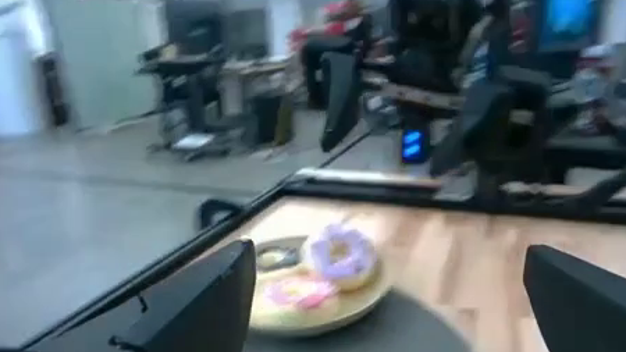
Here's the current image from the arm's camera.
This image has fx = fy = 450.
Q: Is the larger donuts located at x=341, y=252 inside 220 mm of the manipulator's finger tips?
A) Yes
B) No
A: B
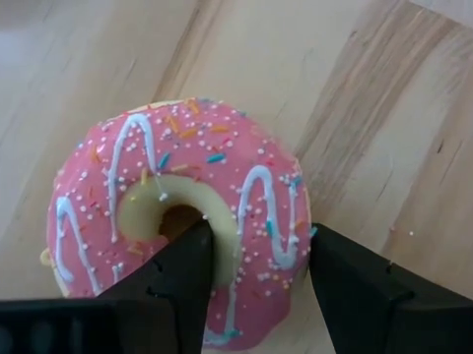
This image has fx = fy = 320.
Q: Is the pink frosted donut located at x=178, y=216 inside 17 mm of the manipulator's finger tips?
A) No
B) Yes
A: A
